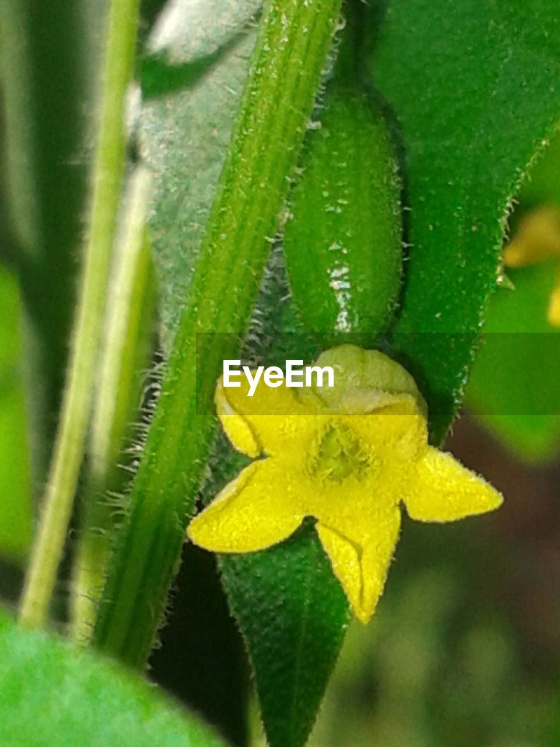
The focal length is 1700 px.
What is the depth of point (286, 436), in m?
0.18
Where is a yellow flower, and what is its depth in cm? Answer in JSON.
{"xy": [336, 471], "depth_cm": 18.1}
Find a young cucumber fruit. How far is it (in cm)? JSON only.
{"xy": [346, 220], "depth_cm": 17.8}
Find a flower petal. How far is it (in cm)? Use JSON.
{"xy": [363, 562], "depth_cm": 17.4}
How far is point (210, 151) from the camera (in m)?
0.20
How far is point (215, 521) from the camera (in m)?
0.17
